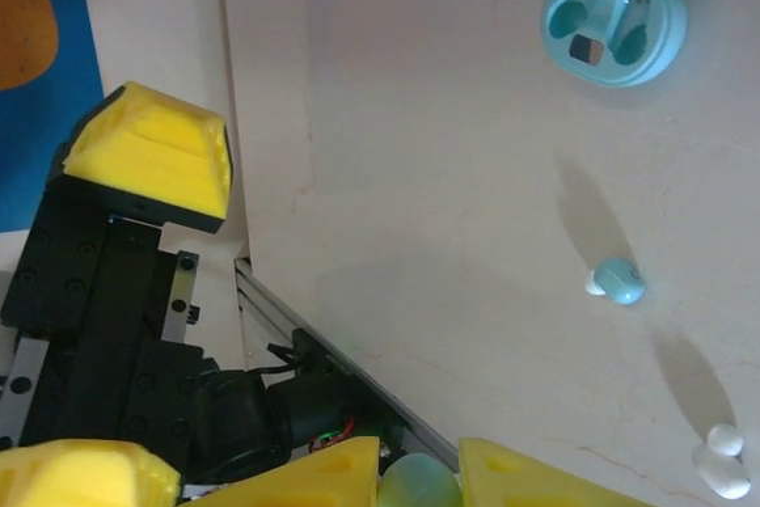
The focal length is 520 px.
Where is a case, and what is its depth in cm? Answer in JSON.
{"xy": [613, 24], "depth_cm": 18.6}
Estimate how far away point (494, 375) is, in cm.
31.2
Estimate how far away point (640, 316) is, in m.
0.222
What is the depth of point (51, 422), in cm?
18.0
